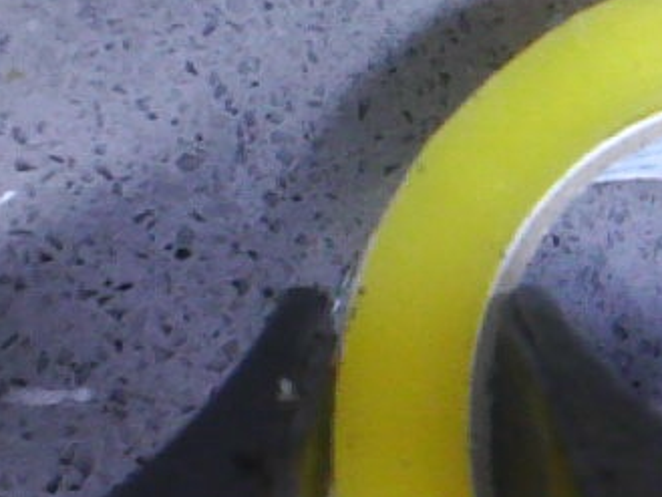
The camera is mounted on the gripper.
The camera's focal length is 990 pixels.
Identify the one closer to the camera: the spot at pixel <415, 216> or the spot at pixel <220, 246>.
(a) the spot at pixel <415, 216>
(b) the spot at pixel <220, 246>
a

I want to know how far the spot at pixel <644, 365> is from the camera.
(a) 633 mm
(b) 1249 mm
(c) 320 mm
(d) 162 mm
d

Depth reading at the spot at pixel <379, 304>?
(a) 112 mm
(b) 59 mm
a

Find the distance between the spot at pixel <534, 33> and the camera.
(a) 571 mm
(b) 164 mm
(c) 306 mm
b

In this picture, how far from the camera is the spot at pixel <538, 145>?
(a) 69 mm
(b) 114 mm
b

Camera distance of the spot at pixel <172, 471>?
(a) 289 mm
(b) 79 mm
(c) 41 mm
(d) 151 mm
b

